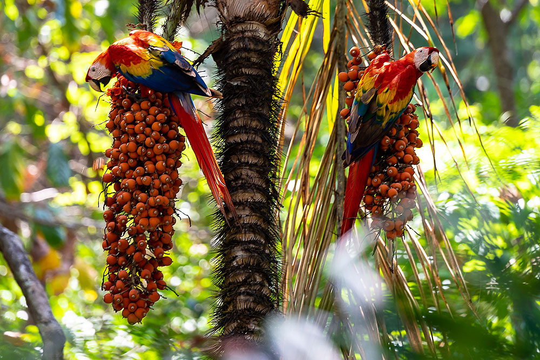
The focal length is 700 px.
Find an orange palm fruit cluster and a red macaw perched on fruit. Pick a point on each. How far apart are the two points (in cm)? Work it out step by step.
Orange palm fruit cluster: pixel (139, 197), depth ~ 196.2 cm
Red macaw perched on fruit: pixel (168, 79), depth ~ 208.7 cm
Gap across the image ~ 35.3 cm
Depth gap = 208.7 - 196.2 = 12.5 cm
Straight-line distance = sqrt(gap across the image**2 + depth gap**2) = sqrt(35.3**2 + 12.5**2) = 37.4 cm
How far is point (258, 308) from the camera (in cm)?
203.3
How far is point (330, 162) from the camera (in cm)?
225.6
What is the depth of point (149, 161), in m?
2.010
